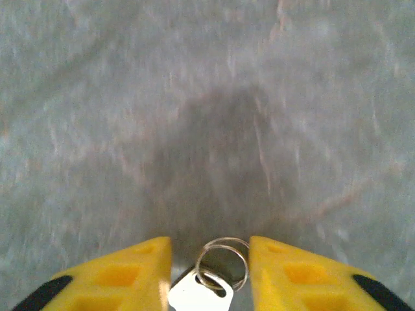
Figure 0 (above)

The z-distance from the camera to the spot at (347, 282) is 6.1 cm.
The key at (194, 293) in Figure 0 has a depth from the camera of 9.9 cm.
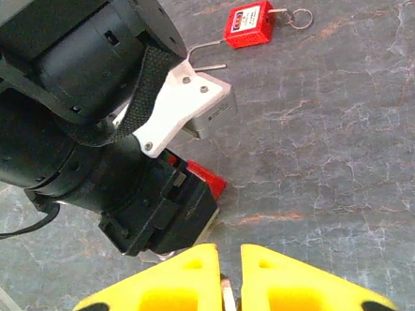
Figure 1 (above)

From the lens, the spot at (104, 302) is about 6.9 cm away.
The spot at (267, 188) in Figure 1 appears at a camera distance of 29.9 cm.
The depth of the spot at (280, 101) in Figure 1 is 32.0 cm.
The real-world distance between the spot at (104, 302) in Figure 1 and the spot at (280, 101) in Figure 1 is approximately 27.5 cm.
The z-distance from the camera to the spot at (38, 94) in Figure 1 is 16.1 cm.
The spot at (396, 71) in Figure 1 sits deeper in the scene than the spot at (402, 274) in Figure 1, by 4.2 cm.
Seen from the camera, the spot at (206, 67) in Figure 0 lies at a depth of 8.8 cm.
